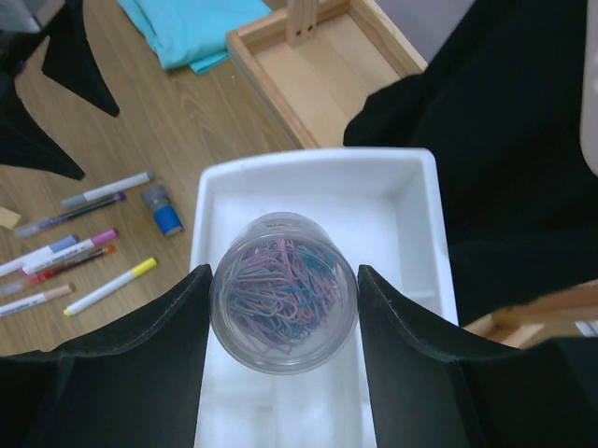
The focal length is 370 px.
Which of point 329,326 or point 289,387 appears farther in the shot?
point 289,387

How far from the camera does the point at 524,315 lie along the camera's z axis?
1.403ft

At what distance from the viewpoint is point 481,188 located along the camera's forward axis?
0.257 m

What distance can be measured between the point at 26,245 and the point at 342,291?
494 mm

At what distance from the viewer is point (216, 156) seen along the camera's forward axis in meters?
0.532

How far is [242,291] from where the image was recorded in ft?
0.475

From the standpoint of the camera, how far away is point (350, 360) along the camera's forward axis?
237 millimetres

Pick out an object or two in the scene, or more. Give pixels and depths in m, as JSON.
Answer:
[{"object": "paper-clip jar", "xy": [283, 297], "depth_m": 0.148}, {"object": "organiser tray", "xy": [318, 191], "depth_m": 0.303}]

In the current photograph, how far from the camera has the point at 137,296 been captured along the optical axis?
466 mm

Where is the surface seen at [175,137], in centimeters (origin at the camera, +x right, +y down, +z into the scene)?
(-18.5, -13.0, 53.6)

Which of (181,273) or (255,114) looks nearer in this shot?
(181,273)

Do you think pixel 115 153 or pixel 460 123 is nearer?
pixel 460 123

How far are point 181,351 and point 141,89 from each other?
55.7 centimetres

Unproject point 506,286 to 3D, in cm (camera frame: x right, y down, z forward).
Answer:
(12.0, 3.5, 21.3)

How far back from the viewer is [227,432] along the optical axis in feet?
0.790

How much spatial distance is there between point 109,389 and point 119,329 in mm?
24

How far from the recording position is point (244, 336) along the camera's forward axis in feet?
0.470

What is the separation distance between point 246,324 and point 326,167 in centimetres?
16.2
